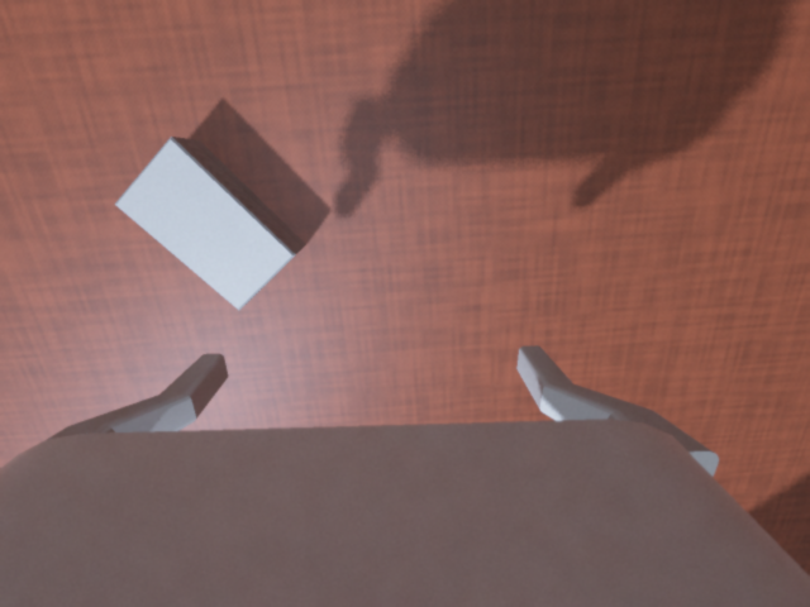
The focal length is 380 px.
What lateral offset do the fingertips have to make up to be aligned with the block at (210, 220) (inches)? 2.8in left
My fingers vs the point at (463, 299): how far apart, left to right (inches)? 1.8in right
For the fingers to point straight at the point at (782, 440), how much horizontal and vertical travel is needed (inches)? 10.3in right; 4.2in down
